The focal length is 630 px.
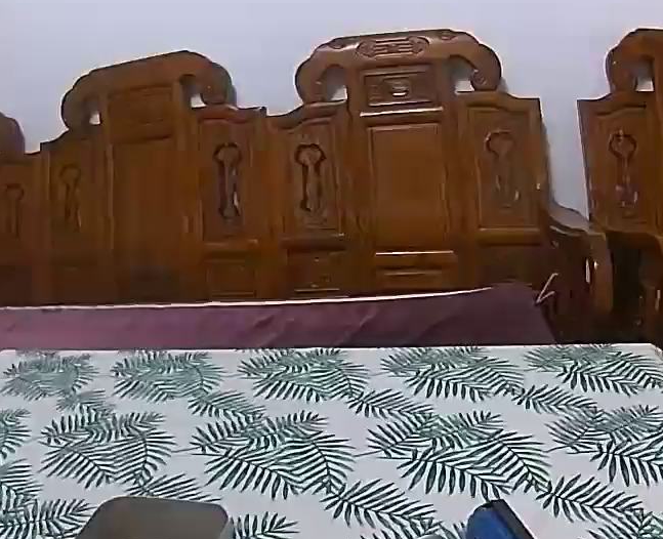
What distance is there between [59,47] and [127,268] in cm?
72.5

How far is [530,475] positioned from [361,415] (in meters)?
0.230

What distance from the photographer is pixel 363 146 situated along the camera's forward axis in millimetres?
1590

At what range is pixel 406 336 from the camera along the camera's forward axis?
129.4 centimetres

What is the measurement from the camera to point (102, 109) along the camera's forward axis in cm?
170.0

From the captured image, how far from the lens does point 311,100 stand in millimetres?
1613

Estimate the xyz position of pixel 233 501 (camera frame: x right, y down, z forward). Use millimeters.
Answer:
(-94, 231, 595)

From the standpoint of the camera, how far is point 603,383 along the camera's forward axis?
78.3 centimetres

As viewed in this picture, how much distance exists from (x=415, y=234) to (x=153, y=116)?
78.1cm

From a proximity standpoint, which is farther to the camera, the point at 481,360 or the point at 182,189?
the point at 182,189

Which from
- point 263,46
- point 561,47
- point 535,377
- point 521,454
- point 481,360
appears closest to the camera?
point 521,454

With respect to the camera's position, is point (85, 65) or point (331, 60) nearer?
point (331, 60)

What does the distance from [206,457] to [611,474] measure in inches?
17.54

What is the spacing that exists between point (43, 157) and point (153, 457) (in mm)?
1375

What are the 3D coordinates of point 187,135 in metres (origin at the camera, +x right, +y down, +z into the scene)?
(-0.384, -0.370, 1.669)

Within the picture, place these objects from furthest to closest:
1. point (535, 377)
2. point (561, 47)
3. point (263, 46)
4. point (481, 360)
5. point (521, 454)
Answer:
point (263, 46), point (561, 47), point (481, 360), point (535, 377), point (521, 454)

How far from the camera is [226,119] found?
1649 millimetres

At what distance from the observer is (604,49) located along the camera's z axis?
1.472 meters

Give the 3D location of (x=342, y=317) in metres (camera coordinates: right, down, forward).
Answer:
(0.026, 0.106, 1.421)

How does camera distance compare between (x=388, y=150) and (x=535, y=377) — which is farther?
(x=388, y=150)

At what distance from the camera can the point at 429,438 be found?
693 millimetres

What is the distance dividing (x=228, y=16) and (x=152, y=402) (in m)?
1.181

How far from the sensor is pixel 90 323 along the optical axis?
1532 mm
